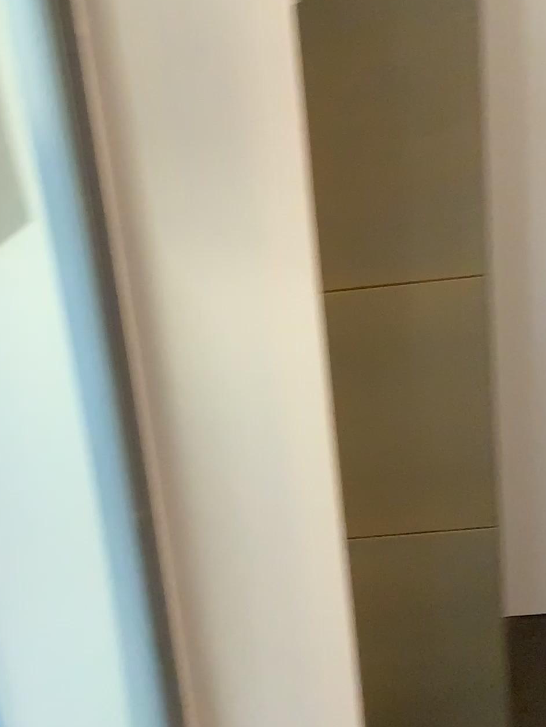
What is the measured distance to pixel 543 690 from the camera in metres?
2.21

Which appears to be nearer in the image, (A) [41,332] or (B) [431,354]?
(A) [41,332]

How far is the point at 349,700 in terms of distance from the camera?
4.82ft

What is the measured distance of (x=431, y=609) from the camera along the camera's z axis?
1893mm

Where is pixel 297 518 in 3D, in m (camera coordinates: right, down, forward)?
(0.03, 0.22, 1.35)

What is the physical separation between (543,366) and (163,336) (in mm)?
1300

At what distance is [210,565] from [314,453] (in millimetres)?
229

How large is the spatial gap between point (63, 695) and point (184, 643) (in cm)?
69

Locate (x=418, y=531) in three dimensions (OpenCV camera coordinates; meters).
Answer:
(0.28, 0.32, 1.82)

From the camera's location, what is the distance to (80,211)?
1161mm

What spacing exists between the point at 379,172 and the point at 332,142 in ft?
0.38

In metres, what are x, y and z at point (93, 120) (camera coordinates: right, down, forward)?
(-0.23, -0.31, 1.14)

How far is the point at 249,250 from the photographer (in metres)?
1.20

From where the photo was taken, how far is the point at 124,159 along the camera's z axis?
3.79ft

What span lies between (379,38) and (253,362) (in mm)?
639

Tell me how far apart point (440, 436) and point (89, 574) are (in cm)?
107

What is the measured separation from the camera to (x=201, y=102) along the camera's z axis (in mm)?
1134

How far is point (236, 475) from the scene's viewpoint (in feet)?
4.34

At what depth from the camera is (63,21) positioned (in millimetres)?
1100
